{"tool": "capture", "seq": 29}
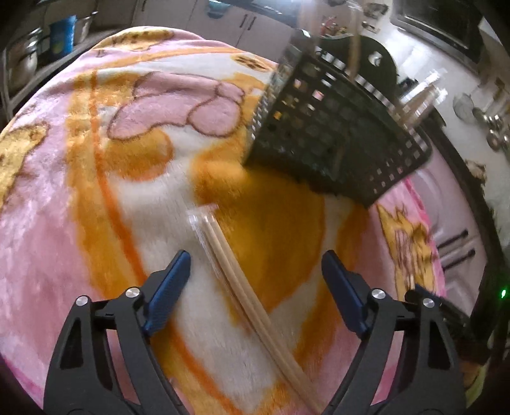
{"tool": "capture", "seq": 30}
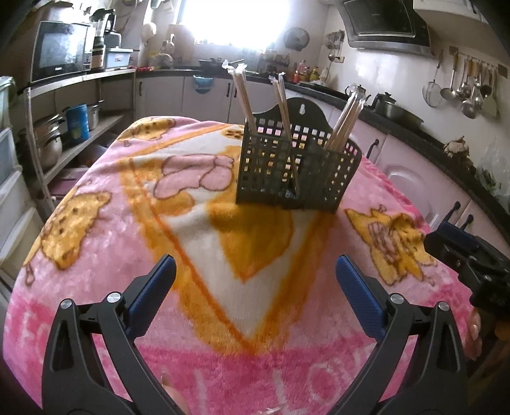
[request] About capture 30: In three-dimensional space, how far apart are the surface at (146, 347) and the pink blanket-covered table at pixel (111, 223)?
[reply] about 168 mm
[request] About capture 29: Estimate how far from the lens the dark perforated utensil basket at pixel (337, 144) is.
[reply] about 153 mm
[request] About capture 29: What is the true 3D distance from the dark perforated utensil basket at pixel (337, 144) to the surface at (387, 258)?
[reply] about 155 mm
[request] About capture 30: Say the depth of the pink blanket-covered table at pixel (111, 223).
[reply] about 211 mm
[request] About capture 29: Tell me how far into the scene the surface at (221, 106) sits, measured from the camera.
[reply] about 205 mm
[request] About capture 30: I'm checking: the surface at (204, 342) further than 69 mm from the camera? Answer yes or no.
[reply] yes
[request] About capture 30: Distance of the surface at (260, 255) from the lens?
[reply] about 224 mm
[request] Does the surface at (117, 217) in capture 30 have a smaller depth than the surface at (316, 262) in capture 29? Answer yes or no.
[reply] no
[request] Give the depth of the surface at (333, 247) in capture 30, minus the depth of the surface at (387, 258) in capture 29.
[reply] 60 mm
